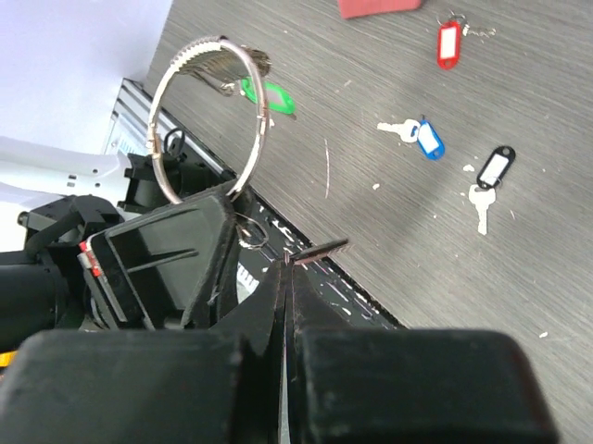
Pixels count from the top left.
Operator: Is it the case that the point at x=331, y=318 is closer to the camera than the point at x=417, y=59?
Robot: yes
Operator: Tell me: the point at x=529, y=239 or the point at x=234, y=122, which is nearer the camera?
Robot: the point at x=529, y=239
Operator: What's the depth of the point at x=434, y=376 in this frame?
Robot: 3.2 centimeters
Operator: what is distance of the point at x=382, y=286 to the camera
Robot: 45.3 centimeters
